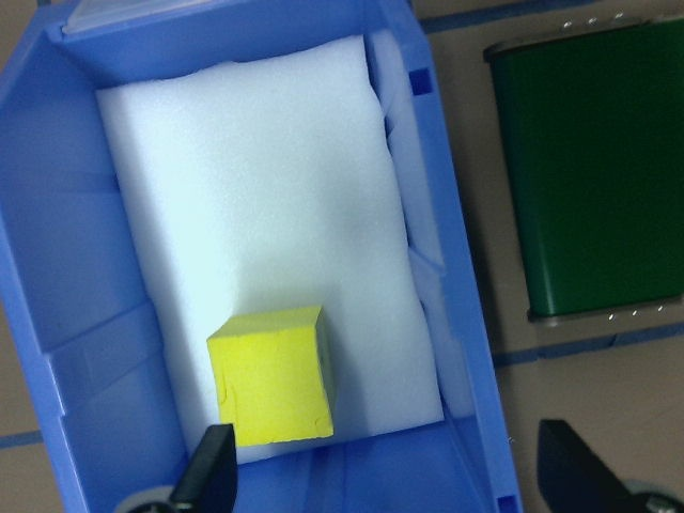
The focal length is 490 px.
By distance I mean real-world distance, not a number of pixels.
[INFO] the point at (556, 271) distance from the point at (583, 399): 0.136 meters
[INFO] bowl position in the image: can't see any bowl
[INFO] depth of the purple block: not visible
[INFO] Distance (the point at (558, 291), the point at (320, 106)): 0.178 meters
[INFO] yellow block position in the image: (273, 375)
